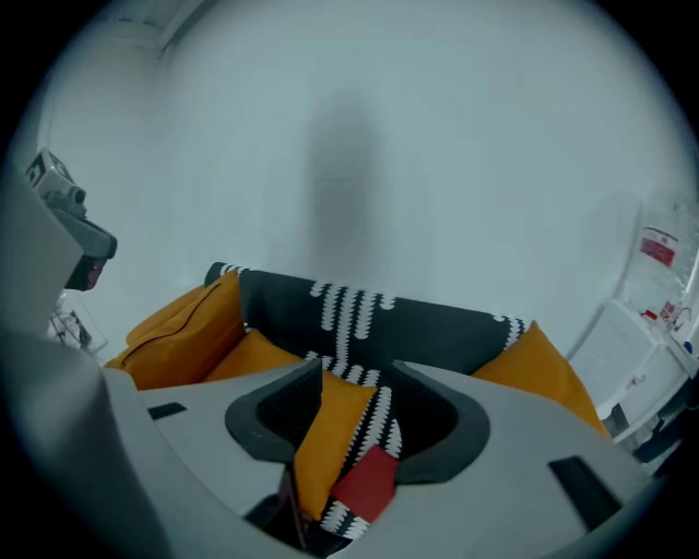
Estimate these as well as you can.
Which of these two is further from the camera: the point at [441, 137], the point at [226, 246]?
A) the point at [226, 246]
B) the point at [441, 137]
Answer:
A
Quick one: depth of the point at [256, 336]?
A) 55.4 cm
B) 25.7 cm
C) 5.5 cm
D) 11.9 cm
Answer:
A
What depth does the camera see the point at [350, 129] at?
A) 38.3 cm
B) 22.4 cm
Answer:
A
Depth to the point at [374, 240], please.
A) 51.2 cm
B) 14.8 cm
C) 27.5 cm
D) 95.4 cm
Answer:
A
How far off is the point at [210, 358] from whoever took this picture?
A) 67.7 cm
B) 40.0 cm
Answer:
B
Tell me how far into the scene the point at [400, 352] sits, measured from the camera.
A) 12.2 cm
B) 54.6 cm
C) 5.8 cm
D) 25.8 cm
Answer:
B
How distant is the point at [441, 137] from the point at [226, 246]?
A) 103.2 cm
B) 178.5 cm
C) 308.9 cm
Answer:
A
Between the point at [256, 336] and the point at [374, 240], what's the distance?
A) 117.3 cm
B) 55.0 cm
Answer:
B
